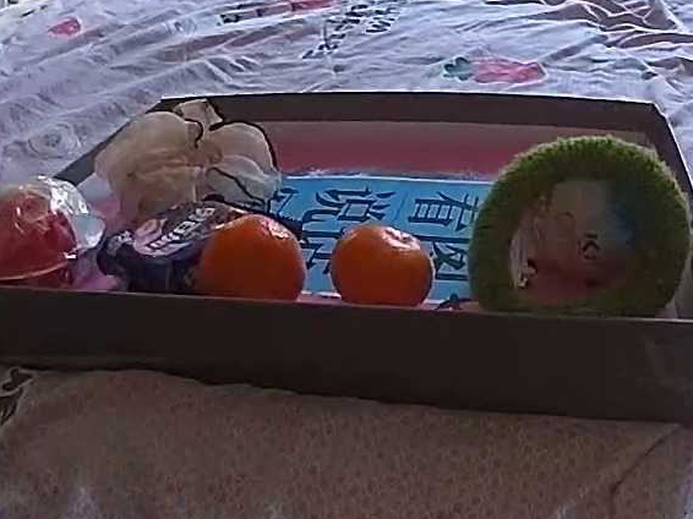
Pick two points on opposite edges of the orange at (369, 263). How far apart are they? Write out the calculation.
Real size ≈ 3.8 cm
Opposite edges: (329, 262), (432, 266)
Apparent size = sqrt((432 - 329)^2 + (266 - 262)^2) = 103 px
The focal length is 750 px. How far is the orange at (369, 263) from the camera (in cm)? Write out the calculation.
Distance from the camera = focal length * real size / apparent size = 750 * 3.8 / 103 = 27.7 cm
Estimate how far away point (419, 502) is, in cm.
21.2
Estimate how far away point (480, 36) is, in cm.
60.1
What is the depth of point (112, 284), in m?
0.29
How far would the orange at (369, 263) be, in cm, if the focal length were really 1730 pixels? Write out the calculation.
Distance from the camera = focal length * real size / apparent size = 1730 * 3.8 / 103 = 63.8 cm
